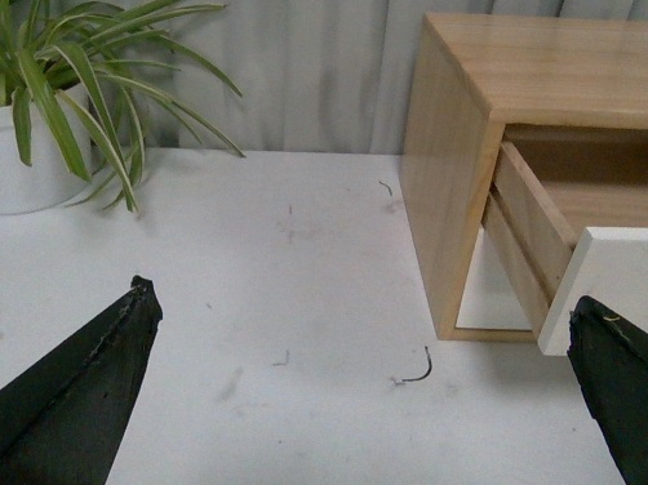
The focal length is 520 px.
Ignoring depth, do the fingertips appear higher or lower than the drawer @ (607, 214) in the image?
Lower
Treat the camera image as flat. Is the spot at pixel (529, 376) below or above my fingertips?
Below
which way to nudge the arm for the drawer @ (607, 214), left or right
Right
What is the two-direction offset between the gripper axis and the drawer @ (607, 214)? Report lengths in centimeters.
20.4 cm right, 13.3 cm down
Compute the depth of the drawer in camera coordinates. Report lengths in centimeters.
36.5 cm
